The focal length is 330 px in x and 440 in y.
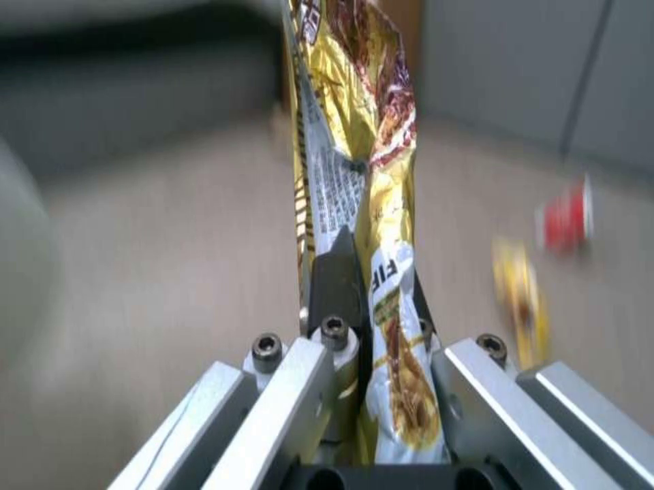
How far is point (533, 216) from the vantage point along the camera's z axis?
71.0 centimetres

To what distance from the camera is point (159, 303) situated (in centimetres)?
45.3

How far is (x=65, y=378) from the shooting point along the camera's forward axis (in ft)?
1.18

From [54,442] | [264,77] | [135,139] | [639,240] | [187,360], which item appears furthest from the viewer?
[264,77]

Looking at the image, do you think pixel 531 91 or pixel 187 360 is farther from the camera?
pixel 531 91

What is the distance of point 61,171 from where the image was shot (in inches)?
29.55

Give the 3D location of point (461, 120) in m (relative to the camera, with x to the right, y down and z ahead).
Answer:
(0.464, -0.327, 1.147)

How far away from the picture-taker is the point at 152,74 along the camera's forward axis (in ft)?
2.79

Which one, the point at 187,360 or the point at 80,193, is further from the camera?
the point at 80,193

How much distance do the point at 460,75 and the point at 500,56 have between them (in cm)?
12.4

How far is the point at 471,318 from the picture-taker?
1.552ft

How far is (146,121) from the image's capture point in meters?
0.86

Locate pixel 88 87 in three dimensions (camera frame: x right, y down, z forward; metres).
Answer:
(-0.546, -0.272, 0.753)

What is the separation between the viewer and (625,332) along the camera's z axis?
469mm

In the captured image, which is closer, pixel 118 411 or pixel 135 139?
pixel 118 411

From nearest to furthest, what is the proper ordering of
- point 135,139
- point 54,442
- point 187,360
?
point 54,442 < point 187,360 < point 135,139

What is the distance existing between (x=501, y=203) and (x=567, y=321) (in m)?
0.32

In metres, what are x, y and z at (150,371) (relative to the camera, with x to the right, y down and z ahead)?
(-0.200, 0.106, 0.373)

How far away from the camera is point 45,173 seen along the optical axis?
733mm

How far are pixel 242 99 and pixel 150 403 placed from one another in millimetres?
889

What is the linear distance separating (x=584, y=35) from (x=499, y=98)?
233 mm

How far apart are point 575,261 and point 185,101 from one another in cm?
96.7

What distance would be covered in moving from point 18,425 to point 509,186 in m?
0.93
